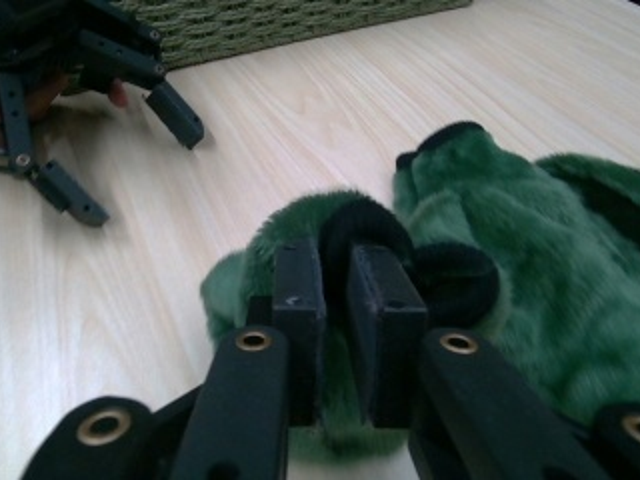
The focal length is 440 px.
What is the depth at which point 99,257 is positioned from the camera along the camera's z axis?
22.5cm

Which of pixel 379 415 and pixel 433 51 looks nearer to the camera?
pixel 379 415

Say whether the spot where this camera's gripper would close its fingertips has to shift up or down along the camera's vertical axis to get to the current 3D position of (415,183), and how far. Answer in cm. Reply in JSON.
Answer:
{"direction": "up", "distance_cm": 3.7}

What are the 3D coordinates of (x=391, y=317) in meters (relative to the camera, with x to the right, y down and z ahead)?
(0.012, 0.013, 0.073)

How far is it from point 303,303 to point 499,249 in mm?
148

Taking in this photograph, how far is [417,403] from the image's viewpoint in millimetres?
74

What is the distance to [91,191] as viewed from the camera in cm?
25.5

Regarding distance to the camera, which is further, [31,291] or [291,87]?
[291,87]

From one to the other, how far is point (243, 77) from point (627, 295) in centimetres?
28.3

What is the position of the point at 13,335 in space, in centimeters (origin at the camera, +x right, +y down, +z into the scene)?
(-14.6, 4.5, 19.5)

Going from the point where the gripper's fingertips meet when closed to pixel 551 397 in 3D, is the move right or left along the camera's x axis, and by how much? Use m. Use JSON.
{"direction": "right", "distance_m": 0.085}

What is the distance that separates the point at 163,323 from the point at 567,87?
1.104 feet

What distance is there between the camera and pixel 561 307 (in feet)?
0.588

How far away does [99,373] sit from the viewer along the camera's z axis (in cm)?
18.7

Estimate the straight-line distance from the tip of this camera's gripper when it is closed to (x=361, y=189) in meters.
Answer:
0.158

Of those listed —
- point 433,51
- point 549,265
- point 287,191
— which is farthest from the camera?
point 433,51

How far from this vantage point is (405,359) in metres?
0.074

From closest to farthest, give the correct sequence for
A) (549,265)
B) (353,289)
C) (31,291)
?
1. (353,289)
2. (549,265)
3. (31,291)

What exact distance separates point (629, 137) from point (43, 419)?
38.1 centimetres

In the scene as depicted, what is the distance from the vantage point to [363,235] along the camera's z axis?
0.102 meters

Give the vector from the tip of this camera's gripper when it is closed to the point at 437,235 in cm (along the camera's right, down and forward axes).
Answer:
(5.2, -0.9, 8.6)

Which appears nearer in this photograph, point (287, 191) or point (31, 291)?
point (31, 291)

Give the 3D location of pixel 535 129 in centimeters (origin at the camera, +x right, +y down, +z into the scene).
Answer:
(14.7, -7.6, 30.9)

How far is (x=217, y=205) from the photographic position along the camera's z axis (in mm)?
252

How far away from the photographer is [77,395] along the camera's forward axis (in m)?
0.180

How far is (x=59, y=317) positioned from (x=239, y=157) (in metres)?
0.141

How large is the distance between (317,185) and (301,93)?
9.8 cm
